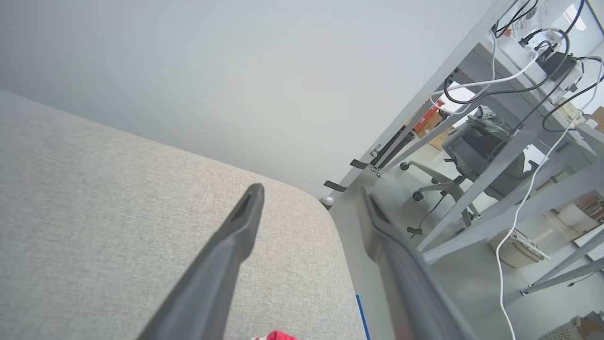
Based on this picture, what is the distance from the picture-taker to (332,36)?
0.370m

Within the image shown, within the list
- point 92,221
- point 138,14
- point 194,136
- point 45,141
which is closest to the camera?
point 92,221

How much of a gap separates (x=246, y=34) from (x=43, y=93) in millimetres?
405

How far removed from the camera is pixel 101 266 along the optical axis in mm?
184

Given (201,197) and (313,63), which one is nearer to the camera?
(201,197)

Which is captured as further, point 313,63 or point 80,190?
point 313,63

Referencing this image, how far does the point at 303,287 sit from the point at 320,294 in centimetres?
2.5

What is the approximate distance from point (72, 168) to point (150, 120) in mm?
256

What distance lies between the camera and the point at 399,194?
1.611 metres

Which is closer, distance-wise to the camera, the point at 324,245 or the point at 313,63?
the point at 324,245

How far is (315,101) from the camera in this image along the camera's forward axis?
438 millimetres

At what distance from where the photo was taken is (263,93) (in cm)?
42.6

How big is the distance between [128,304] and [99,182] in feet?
0.416

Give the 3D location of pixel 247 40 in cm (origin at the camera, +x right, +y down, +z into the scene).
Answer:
(-8.5, -20.5, 37.1)

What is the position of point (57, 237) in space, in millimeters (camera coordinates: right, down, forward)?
(-198, 56, 180)

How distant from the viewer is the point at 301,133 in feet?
1.582

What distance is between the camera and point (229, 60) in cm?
38.8

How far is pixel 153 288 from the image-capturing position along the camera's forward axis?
0.194m

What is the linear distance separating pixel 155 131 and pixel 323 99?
1.128 ft

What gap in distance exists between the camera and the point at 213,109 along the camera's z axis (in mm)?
443

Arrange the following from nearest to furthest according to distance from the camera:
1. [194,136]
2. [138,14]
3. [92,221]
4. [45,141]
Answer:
[92,221] → [45,141] → [138,14] → [194,136]

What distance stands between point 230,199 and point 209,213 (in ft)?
0.126

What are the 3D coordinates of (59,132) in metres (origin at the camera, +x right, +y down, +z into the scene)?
(-0.266, -0.039, 0.245)
